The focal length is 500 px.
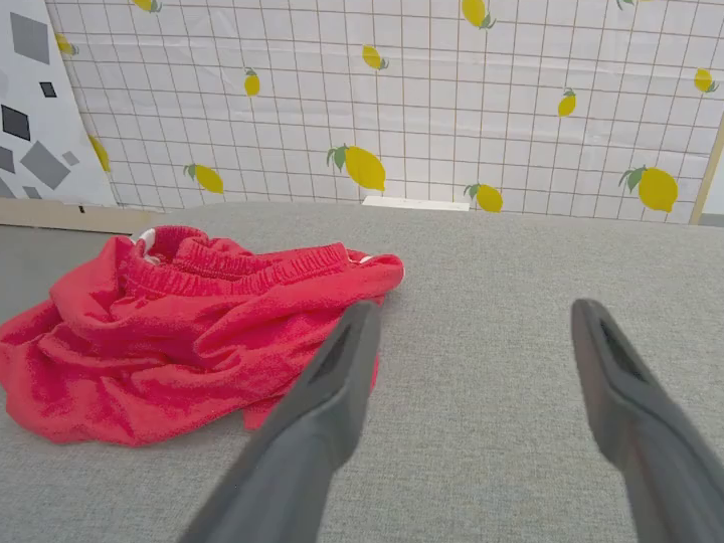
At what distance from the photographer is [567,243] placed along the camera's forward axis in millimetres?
418

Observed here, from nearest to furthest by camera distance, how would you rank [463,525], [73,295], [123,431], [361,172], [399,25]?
[463,525] < [123,431] < [73,295] < [399,25] < [361,172]

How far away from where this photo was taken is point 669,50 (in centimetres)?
76.2

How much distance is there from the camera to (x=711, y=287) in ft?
1.12

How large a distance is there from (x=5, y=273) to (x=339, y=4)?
35.50 inches

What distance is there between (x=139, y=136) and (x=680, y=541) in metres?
1.21

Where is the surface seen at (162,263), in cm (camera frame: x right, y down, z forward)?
(-12.9, -0.5, 35.0)

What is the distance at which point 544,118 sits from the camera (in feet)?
2.87

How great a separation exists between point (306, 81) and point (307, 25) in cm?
9.8

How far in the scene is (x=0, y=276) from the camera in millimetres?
1167

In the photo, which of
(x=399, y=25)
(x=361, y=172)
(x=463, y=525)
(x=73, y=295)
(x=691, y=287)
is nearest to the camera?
(x=463, y=525)

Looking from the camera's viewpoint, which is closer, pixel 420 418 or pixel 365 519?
pixel 365 519

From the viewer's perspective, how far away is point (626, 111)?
0.83 metres

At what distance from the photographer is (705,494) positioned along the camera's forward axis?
0.199 feet

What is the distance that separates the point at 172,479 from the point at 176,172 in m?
0.98

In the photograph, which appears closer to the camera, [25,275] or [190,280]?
[190,280]

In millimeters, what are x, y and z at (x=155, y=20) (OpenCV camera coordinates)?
(-368, -455, 966)

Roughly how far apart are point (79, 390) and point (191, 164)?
89.3 cm

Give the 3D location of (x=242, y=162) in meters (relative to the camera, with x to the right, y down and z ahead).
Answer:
(-0.242, -0.228, 1.087)

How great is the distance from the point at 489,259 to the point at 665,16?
2.182 feet

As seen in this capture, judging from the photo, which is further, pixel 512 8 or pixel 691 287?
pixel 512 8

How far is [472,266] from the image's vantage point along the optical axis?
15.34 inches

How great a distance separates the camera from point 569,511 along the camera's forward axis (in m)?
0.22
